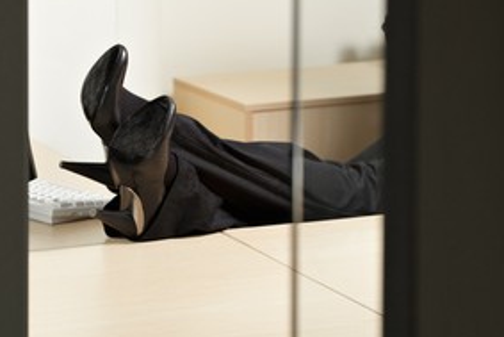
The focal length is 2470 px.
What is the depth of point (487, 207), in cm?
186.4
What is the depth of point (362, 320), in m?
2.001
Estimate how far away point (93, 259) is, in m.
4.195
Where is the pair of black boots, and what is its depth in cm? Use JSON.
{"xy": [127, 145], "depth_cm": 415.5}
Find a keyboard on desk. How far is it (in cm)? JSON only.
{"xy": [63, 202], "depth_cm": 442.9}
